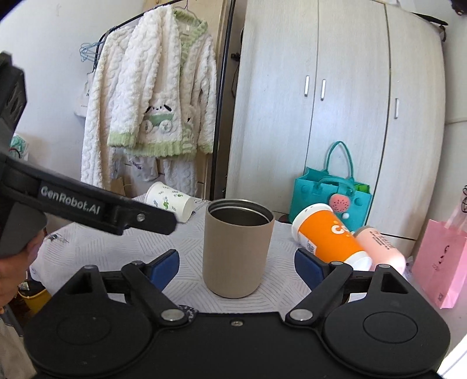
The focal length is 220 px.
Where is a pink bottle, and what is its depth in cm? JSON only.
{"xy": [376, 246], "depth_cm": 29.1}
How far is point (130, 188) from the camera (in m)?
1.432
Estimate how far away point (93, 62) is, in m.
0.968
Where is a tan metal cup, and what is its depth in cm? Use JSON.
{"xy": [231, 238], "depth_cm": 20.7}
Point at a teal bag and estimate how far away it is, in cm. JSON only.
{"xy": [315, 187], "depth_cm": 73.4}
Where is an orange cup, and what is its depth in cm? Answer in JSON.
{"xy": [317, 228], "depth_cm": 32.2}
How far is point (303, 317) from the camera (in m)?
0.053
